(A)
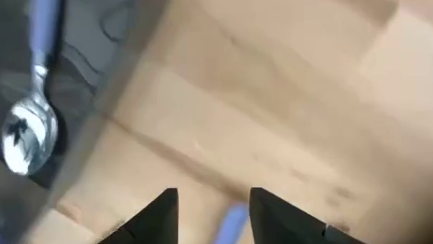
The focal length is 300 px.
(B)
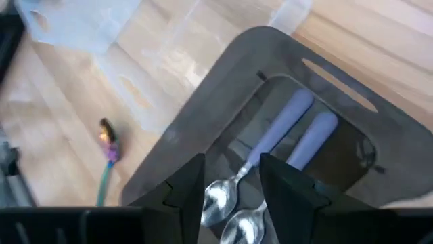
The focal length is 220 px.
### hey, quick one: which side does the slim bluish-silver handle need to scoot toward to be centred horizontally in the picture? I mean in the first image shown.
Right

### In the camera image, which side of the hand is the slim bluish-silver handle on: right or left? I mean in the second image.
Right

